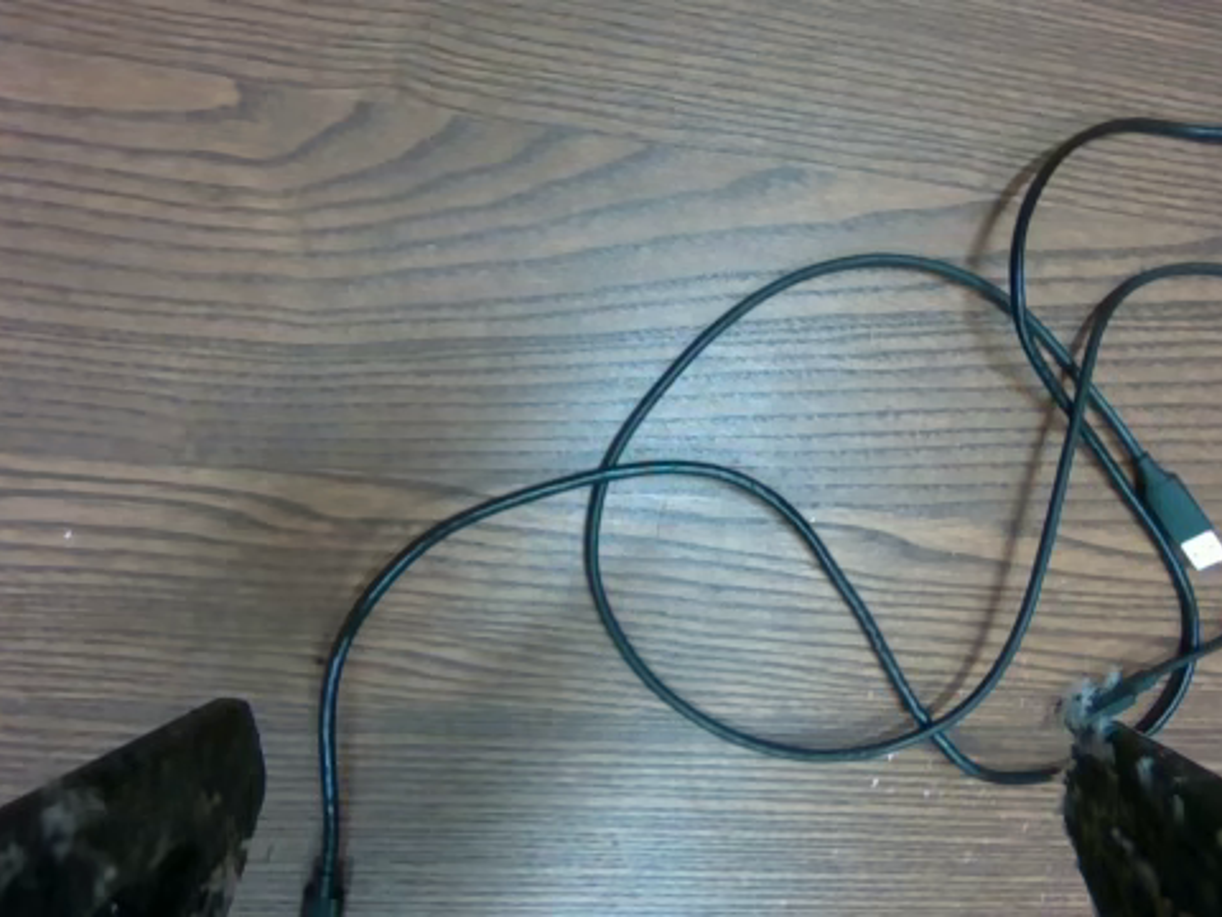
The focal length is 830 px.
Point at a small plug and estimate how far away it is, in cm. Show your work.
Location: (1169, 500)
Edge pixels: (1139, 456), (1211, 564)
Span in pixels = √((1211 − 1139)² + (564 − 456)²) = 130 px
Real span ≈ 4.8 cm
Depth = focal length × real span ÷ span in pixels = 830 × 4.8 ÷ 130 = 30.6 cm
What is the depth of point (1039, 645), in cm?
30.2
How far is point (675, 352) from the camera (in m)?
0.281
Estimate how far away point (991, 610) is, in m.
0.299
